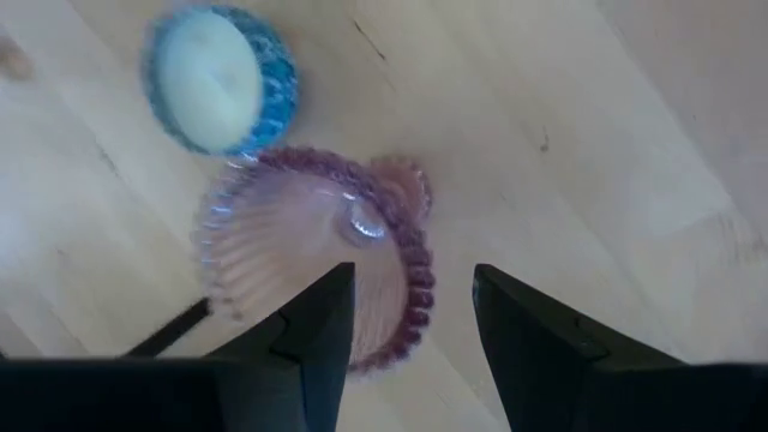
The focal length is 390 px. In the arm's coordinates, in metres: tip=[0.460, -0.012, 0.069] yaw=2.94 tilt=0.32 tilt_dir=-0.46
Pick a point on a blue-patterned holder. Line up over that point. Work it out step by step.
Blue-patterned holder: at (221, 78)
Where the gripper would land: (419, 281)
Error right in the image ≈ -0.096 m
Error up in the image ≈ 0.058 m
Image right, in the arm's axes = (cos(yaw), sin(yaw)) = (cos(2.94), sin(2.94)) = (-0.980, 0.200)
Image up, in the arm's axes = (-sin(yaw), cos(yaw)) = (-0.200, -0.980)
Move = error right · image right + error up · image up = -0.096 · (-0.980, 0.200) + 0.058 · (-0.200, -0.980) = (0.082, -0.076) m
New position = tip + move = (0.460, -0.012) + (0.082, -0.076) = (0.542, -0.088) m
Distance to move = √(0.082² + (-0.076)²) = 0.112 m
Lined up already (within 0.02 m)? 0.112 ≥ 0.02, so no
